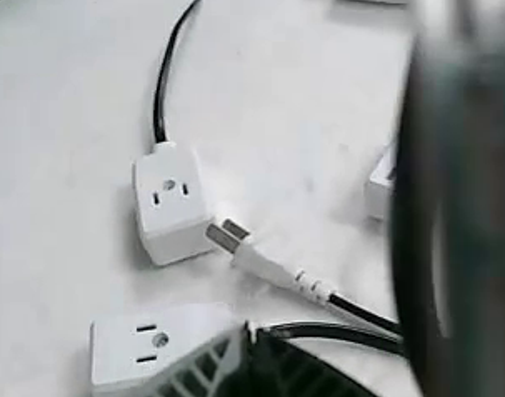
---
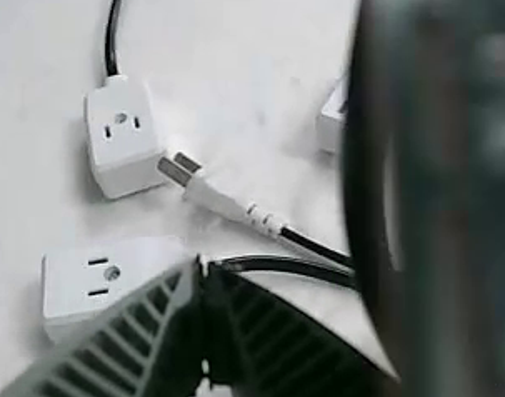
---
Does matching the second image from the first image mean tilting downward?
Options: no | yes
yes
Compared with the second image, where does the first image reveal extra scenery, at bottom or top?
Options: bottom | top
top
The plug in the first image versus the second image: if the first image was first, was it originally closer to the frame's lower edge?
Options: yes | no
yes
